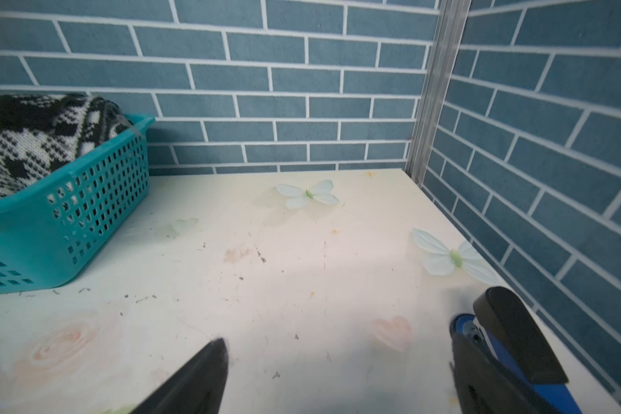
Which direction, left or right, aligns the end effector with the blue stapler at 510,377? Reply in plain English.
Right, judging by the image.
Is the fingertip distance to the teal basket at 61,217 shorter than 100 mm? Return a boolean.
false
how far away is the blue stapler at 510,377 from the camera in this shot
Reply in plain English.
The camera is 68 mm from the blue stapler at 510,377.
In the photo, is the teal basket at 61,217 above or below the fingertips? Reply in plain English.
The teal basket at 61,217 appears above the fingertips in the photo.
